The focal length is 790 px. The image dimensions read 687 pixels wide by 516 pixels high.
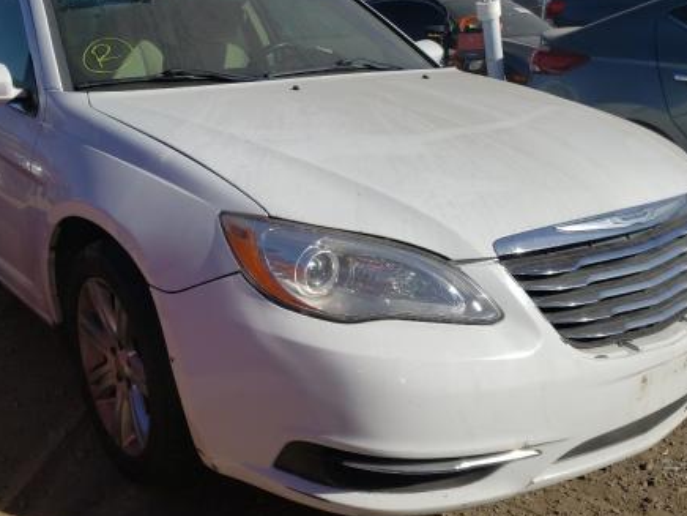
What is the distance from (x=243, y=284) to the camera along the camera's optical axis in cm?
181

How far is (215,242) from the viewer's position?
1.87 metres

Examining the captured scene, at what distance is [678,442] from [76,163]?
2173mm

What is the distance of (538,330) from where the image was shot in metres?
1.85

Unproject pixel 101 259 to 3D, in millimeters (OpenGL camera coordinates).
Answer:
(-690, -5, -2203)

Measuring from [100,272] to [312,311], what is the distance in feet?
2.57

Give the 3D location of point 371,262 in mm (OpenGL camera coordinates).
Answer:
(63, -11, -1829)

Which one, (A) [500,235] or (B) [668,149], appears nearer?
(A) [500,235]

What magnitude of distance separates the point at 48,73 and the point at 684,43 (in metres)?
3.30

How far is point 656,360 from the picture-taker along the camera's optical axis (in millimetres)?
2016

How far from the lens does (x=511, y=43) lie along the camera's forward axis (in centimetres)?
682

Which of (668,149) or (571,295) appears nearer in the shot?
(571,295)

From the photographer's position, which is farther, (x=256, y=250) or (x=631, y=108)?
(x=631, y=108)

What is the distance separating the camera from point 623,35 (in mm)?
4542

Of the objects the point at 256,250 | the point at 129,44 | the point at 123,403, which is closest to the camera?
the point at 256,250

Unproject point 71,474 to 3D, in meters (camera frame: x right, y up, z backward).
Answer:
(-0.88, -0.70, -2.49)

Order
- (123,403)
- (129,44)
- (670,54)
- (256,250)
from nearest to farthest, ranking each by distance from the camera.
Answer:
1. (256,250)
2. (123,403)
3. (129,44)
4. (670,54)

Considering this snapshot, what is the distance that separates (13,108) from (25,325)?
1.19m

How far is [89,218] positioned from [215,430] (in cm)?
75

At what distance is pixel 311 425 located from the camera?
1.77 meters

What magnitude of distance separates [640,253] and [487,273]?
0.50 m

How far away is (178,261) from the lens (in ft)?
6.33

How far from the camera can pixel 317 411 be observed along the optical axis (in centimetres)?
175
